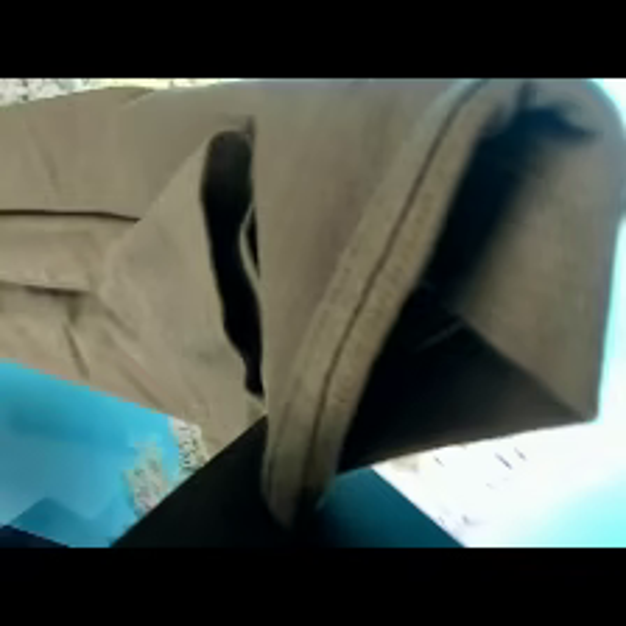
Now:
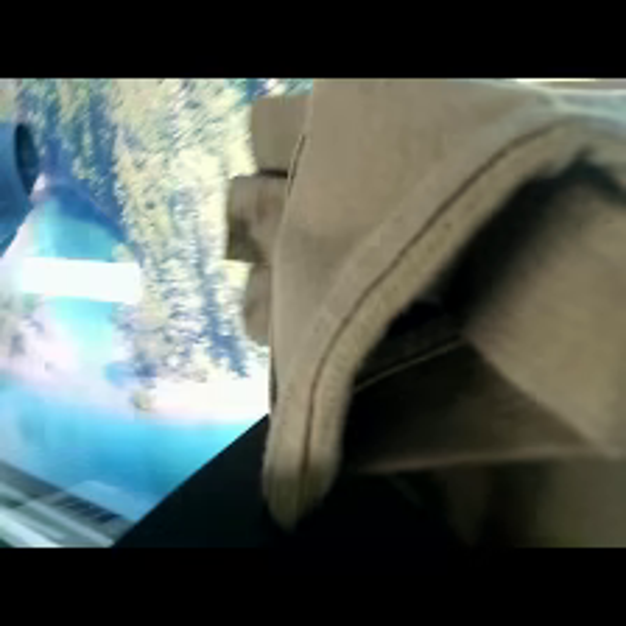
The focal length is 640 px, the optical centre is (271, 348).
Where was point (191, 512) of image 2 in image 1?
on the gripper
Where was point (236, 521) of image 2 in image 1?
on the gripper
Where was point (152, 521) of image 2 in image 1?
on the gripper
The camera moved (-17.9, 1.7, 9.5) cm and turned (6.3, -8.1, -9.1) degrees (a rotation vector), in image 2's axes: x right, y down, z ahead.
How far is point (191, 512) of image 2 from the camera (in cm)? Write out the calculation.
Match in image 1: it moves with the camera, so can't triangulate
Estimated depth: about 11.0 cm
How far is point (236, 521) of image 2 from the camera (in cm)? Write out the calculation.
Match in image 1: it moves with the camera, so can't triangulate
Estimated depth: about 10.6 cm
